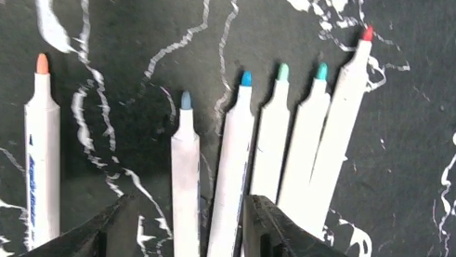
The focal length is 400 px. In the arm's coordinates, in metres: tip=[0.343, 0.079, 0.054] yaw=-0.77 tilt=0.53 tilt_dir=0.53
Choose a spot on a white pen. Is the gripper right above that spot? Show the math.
White pen: pixel (40, 110)
Where the gripper would land: (179, 164)
Offset right in the picture ≈ -0.056 m
Offset up in the picture ≈ 0.029 m
Picture right, in the arm's axes = (cos(yaw), sin(yaw)) = (cos(-0.77), sin(-0.77)) = (0.718, -0.696)
Picture up, in the arm's axes = (-sin(yaw), cos(yaw)) = (0.696, 0.718)
Move = offset right × picture right + offset up × picture up = -0.056 × (0.718, -0.696) + 0.029 × (0.696, 0.718) = (-0.020, 0.060) m
New position = tip + move = (0.343, 0.079) + (-0.020, 0.060) = (0.323, 0.139) m
Distance to move = √((-0.020)² + 0.060²) = 0.063 m
Lined up (within 0.02 m)? 0.063 ≥ 0.02, so no
